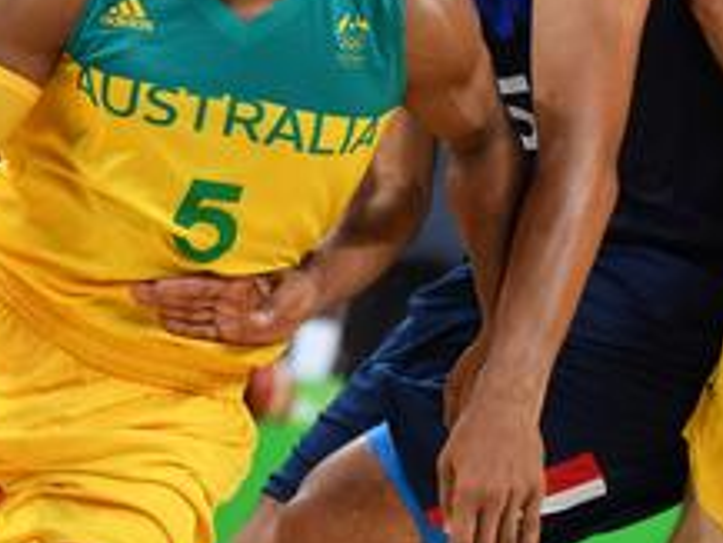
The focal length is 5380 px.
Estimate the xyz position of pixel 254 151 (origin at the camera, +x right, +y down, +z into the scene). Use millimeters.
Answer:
(-162, -183, 8190)

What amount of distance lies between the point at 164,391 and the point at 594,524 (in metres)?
0.78

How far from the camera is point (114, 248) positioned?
8312mm

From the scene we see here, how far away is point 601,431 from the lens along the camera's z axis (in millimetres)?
8088

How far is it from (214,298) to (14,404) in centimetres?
37

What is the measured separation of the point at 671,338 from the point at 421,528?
477 mm

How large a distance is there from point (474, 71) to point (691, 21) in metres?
0.35

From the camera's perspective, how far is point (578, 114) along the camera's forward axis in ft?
25.3

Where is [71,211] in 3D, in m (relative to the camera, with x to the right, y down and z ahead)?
(-0.45, -0.09, 8.34)

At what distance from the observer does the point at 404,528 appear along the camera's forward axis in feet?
26.6

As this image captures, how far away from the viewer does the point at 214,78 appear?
26.7ft

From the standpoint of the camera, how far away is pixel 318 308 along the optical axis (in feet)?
27.9

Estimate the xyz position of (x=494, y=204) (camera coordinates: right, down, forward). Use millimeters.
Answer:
(199, -100, 8055)

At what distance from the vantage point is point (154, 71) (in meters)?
8.12

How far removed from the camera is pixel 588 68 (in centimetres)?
772

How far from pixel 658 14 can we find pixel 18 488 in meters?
1.24

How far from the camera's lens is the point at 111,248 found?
8319 millimetres

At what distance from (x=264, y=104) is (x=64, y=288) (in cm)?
51
